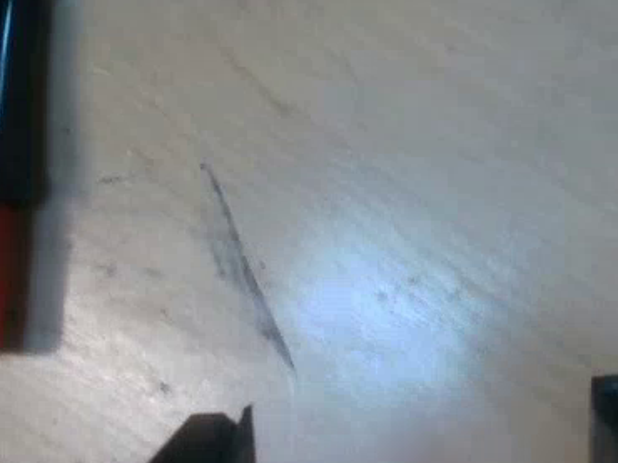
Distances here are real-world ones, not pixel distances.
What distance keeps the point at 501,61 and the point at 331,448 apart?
128 mm

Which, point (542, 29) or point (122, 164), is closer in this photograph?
point (542, 29)

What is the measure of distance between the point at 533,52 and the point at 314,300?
0.100 metres

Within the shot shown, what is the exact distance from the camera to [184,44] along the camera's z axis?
0.329 m

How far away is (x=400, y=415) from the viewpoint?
0.305m

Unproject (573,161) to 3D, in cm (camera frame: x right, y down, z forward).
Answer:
(7.8, -2.1, 29.8)

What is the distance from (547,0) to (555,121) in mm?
36

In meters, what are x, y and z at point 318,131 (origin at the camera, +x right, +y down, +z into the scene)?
(0.003, -0.031, 0.317)

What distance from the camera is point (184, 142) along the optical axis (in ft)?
1.072

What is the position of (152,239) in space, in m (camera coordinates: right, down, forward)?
(-0.049, 0.003, 0.327)

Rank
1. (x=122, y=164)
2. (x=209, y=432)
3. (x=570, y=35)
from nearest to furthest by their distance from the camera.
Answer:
(x=209, y=432), (x=570, y=35), (x=122, y=164)

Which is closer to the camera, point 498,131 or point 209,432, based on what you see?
point 209,432

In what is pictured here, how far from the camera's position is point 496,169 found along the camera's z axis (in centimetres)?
30.3

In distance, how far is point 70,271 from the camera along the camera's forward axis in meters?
0.333

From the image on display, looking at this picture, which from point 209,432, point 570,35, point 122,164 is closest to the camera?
point 209,432

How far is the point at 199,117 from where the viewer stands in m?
0.326

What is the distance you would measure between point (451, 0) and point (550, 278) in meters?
0.090

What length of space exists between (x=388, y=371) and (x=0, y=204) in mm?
128

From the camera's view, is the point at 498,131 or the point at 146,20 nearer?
the point at 498,131

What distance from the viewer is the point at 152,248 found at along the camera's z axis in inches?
12.88

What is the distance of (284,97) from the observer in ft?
1.050

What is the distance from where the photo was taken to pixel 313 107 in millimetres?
317

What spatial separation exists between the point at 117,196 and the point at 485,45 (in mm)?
125
